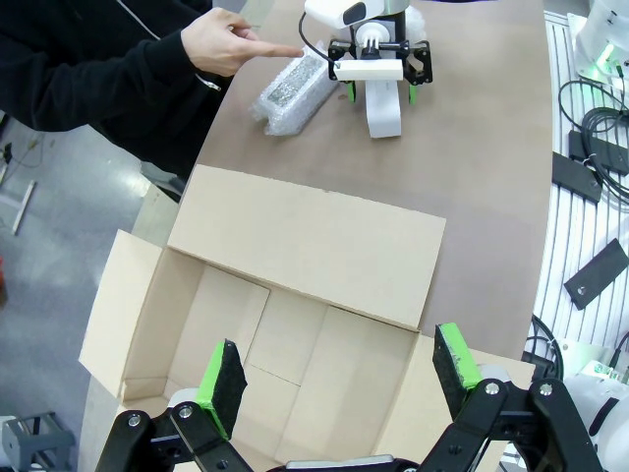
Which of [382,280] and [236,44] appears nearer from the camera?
[382,280]

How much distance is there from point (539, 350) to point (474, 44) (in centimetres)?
55.2

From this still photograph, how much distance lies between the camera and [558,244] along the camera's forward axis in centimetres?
54.6

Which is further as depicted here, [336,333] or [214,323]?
[214,323]

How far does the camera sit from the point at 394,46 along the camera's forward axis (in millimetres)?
412

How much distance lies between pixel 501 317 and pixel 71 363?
2280 millimetres

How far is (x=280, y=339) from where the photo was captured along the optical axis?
19.32 inches

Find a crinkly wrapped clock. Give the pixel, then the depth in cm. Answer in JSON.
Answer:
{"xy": [290, 93], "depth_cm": 54.3}

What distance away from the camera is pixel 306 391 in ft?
1.514

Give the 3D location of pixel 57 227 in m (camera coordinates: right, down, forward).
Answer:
(-1.834, -0.084, 2.078)

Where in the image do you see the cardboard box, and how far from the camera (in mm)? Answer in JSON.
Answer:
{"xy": [296, 247], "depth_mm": 408}

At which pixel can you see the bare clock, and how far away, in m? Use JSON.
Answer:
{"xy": [383, 112], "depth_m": 0.470}

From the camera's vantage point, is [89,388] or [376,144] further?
[89,388]

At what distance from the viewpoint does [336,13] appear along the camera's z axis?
1.155ft

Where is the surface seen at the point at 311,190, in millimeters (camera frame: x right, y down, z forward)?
(-4, -58, 419)

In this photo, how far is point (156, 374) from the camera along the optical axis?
1.641 feet

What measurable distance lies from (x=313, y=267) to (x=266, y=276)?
57 millimetres

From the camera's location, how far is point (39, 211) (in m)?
2.207

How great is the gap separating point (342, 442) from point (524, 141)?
515 millimetres

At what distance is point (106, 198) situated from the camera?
6.451 feet
